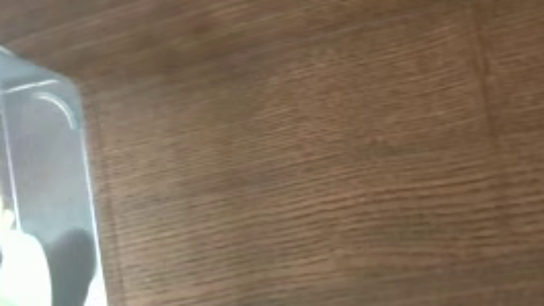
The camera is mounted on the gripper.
Question: What's the depth to the spot at pixel (467, 243) (centimetres)? Answer in a sentence.
Answer: In camera coordinates, the spot at pixel (467, 243) has a depth of 27.3 centimeters.

Question: Please tell me the depth of the spot at pixel (124, 120) as seen from the camera. (Unit: centimetres) Answer in a sentence.
Answer: The spot at pixel (124, 120) has a depth from the camera of 32.7 centimeters.

Question: From the camera's point of view, is the spot at pixel (208, 116) or the spot at pixel (540, 93) farther away? Answer in a sentence.
Answer: Comparing how far the spot at pixel (540, 93) and the spot at pixel (208, 116) are from the camera, the farther is the spot at pixel (208, 116).

Question: Could you estimate how far the spot at pixel (249, 146) is from the camera (centimetres)? Answer in a sentence.
Answer: From the viewpoint of this photo, the spot at pixel (249, 146) is 30.6 centimeters away.

Question: Give an estimate of the distance between the spot at pixel (540, 93) and the spot at pixel (382, 58). (Unit: centimetres) Answer in a sentence.
Answer: The distance separating the spot at pixel (540, 93) and the spot at pixel (382, 58) is roughly 6.7 centimeters.

Question: How far does the camera sit from the spot at pixel (522, 62) (centimetres)? Answer in a sentence.
Answer: Along the camera's viewing axis, the spot at pixel (522, 62) is 27.3 centimeters out.

